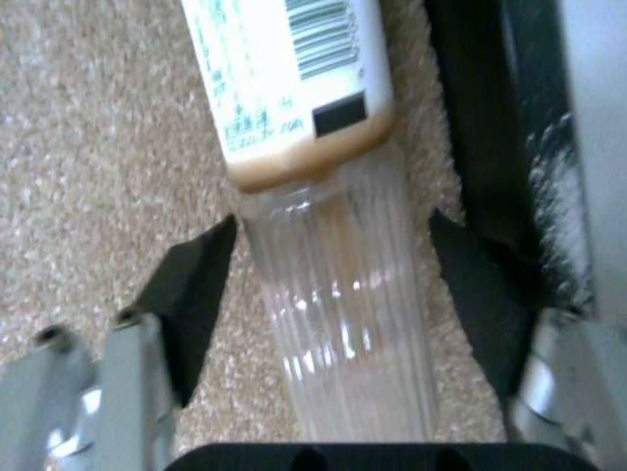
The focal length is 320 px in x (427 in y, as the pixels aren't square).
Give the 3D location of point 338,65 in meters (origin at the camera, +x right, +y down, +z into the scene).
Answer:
(0.006, -0.030, 0.075)

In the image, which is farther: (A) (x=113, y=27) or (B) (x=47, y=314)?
(B) (x=47, y=314)

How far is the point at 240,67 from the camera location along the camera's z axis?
0.076m

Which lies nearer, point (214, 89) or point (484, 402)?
point (214, 89)

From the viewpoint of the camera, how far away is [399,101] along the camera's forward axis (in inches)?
4.85

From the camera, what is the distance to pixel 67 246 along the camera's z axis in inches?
5.63

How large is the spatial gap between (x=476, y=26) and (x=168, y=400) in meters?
0.103

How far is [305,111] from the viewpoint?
0.076 m

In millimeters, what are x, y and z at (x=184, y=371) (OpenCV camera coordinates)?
(-33, 26, 81)

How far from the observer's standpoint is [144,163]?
13.4cm

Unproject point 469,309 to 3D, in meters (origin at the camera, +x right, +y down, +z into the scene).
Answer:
(0.047, 0.017, 0.097)

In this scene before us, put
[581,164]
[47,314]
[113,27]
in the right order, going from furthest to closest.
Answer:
[47,314] > [113,27] > [581,164]

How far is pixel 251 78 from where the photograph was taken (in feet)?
0.249

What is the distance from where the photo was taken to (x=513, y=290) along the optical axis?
0.263ft

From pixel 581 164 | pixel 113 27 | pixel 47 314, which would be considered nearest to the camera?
pixel 581 164

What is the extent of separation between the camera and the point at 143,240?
0.466 ft

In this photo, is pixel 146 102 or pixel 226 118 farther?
pixel 146 102

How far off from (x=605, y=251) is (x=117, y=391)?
0.375ft

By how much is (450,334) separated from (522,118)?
95 millimetres

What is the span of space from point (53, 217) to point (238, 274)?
83 millimetres

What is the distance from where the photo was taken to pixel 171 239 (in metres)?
0.141

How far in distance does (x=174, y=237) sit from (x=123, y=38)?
0.062 metres
